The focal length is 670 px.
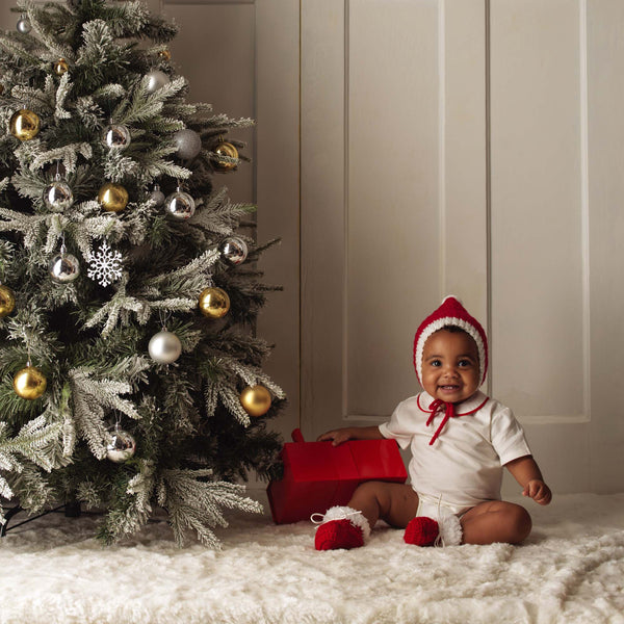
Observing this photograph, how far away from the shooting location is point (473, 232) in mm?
1880

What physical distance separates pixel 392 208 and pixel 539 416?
720 mm

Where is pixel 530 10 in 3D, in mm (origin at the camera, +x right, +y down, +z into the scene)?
(613, -843, 1882)

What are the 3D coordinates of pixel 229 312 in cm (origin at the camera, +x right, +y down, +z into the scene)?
(-18, 0, 150)

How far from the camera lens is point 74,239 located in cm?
127

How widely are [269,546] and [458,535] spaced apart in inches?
15.1

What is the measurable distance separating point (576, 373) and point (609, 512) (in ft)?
1.28

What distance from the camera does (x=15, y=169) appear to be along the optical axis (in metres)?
1.37

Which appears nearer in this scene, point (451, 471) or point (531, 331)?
point (451, 471)

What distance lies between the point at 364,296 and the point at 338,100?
56cm

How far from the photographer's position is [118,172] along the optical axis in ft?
4.27

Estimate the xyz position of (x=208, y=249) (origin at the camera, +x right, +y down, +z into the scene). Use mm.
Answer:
(-214, -130, 1388)

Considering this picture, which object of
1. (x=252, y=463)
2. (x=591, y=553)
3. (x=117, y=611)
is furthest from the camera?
(x=252, y=463)

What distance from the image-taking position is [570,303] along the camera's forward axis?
1.90 metres

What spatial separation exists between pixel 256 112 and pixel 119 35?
1.66ft

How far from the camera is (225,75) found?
1.90 meters

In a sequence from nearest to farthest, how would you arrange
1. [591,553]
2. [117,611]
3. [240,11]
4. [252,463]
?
[117,611] → [591,553] → [252,463] → [240,11]

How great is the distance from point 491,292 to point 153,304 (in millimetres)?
1017

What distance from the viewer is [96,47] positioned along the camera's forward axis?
134 cm

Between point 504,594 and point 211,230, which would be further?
point 211,230

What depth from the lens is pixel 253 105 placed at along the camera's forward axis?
6.24 ft

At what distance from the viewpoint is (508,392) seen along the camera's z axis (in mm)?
1903
